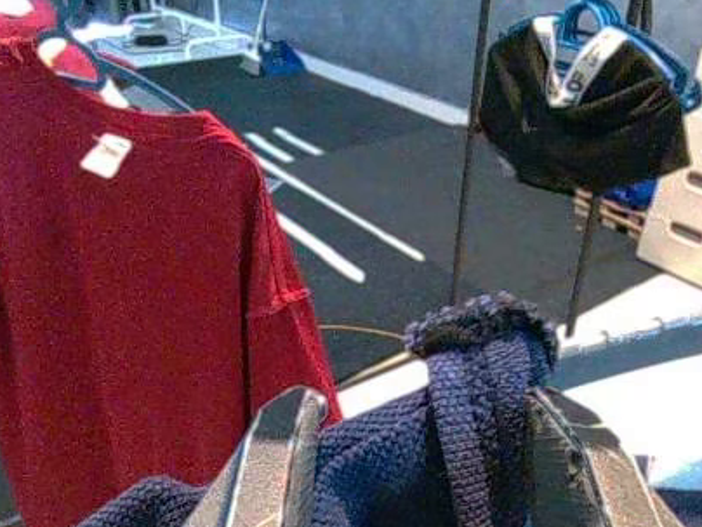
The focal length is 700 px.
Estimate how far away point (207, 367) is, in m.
0.609
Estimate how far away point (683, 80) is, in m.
0.869
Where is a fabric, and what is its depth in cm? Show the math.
Position in the image: (622, 134)
Edge pixels: (481, 95), (684, 128)
Apparent span = sqrt((684 - 481)**2 + (128 - 95)**2) = 206 px
Real span ~ 28.5 cm
Depth = focal length * real span / apparent span = 700 * 28.5 / 206 = 96.8 cm
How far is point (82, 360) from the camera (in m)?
0.633
